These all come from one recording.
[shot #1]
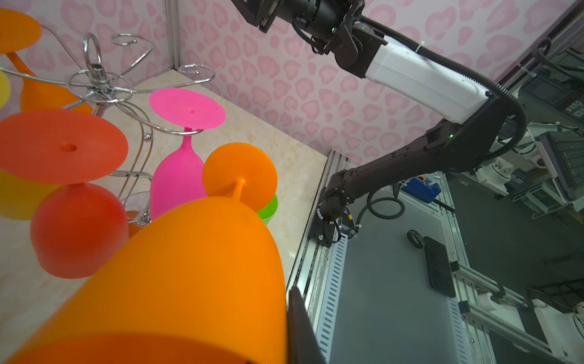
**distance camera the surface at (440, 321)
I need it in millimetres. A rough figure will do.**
557 millimeters.

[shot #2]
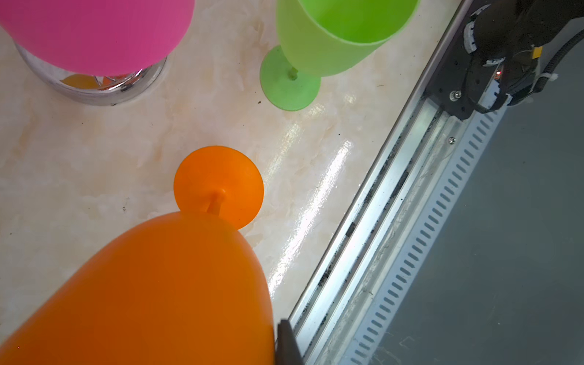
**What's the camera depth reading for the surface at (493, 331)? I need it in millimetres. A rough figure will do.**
About 381 millimeters from the camera.

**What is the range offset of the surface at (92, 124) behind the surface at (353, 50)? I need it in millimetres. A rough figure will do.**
102 millimeters more distance.

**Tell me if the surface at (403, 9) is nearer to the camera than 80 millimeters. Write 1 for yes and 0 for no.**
0

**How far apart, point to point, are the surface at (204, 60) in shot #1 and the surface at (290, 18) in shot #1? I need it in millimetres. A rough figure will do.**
Looks like 632 millimeters.

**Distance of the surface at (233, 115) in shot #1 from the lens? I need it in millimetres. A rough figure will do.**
Approximately 773 millimeters.

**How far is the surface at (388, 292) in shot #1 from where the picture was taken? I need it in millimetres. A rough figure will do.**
Maybe 555 millimeters.

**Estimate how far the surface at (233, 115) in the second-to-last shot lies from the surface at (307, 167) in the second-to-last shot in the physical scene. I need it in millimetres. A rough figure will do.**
Straight line: 334 millimeters.

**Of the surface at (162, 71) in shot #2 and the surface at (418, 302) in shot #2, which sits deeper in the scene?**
The farther one is the surface at (418, 302) in shot #2.

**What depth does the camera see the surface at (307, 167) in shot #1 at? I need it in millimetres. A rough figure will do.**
About 745 millimeters.

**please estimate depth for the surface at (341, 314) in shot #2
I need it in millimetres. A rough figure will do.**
Close to 327 millimeters.

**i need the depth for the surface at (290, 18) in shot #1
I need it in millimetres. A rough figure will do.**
The camera is 322 millimeters from the surface at (290, 18) in shot #1.

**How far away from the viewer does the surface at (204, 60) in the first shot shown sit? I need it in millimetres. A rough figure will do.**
Somewhere near 819 millimeters.

